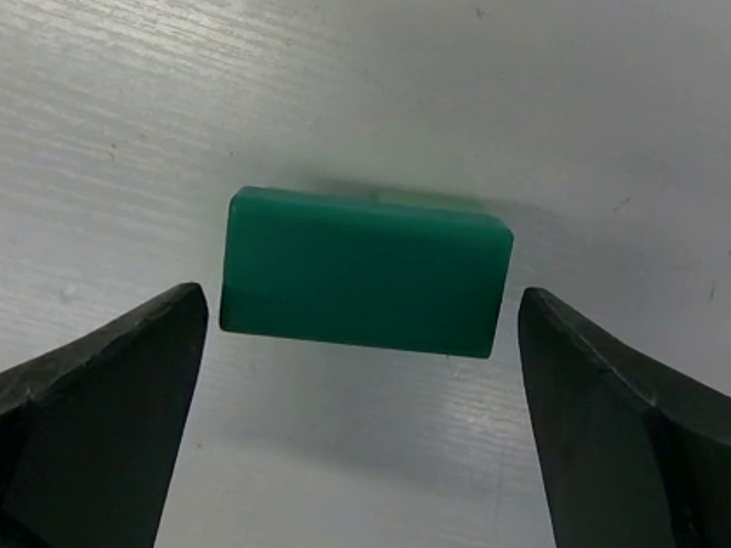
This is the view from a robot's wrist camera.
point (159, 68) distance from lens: 17 centimetres
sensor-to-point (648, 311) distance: 20 centimetres
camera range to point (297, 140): 18 centimetres
